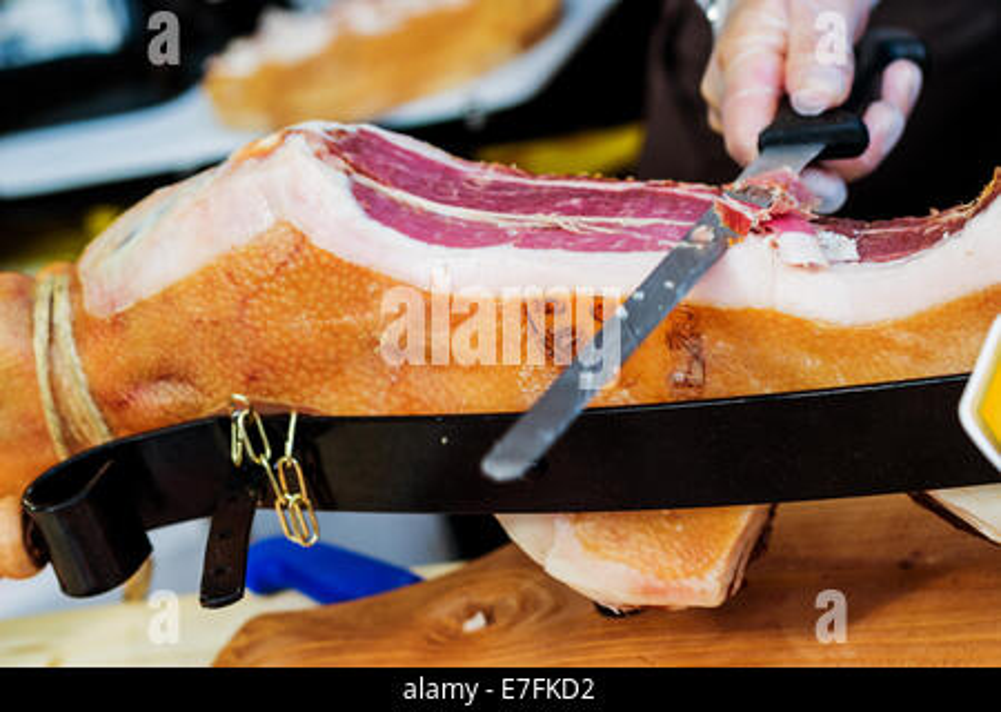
the knife handle at x=848, y=114 width (real):
3.0 centimeters
lens-to-knife handle at x=848, y=114 distance:
99.5 centimeters
the carving knife at x=695, y=256 observed depth:
85.4 centimeters
the knife handle at x=848, y=114 to the carving knife at x=695, y=256 dist:
20.2 centimeters
